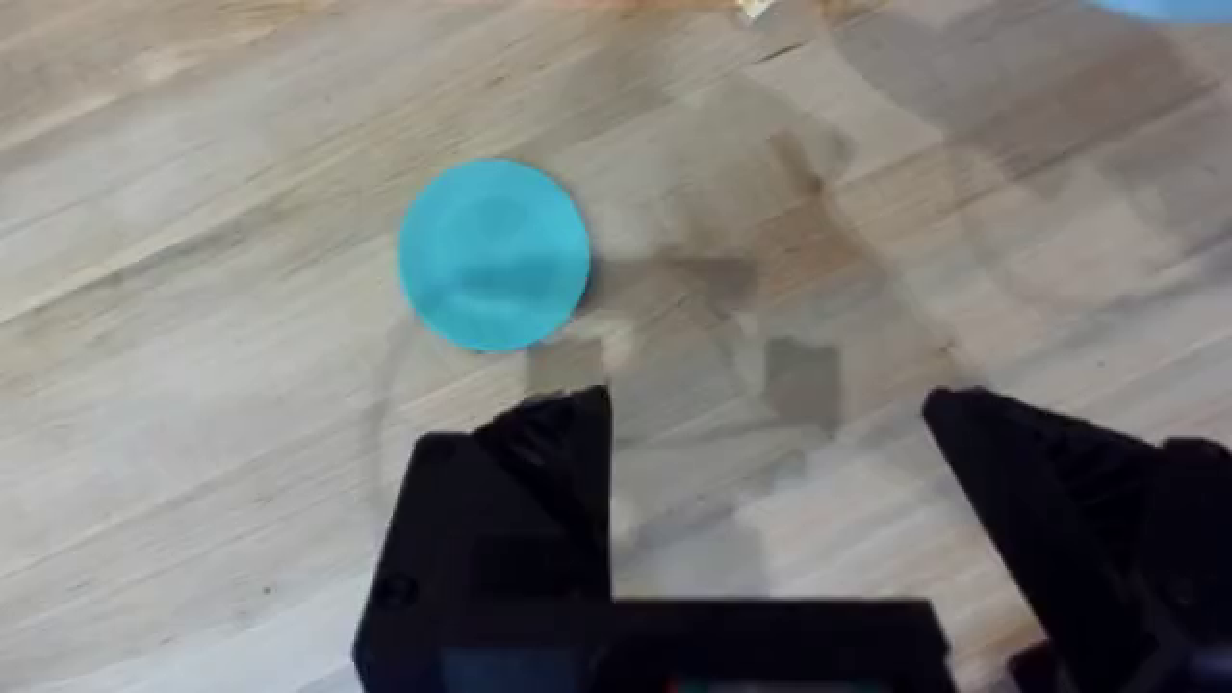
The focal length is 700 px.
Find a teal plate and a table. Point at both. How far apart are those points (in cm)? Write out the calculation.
Teal plate: pixel (493, 253), depth ≈ 42.3 cm
Table: pixel (231, 154), depth ≈ 42.1 cm
Gap across the image ≈ 16.7 cm
Depth gap = 42.3 - 42.1 = 0.2 cm
Total distance = √(gap across the image² + depth gap²) = √(16.7² + 0.2²) = 16.7 cm
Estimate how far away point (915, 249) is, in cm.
43.7
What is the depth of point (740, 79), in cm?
43.1
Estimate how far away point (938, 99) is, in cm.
43.6
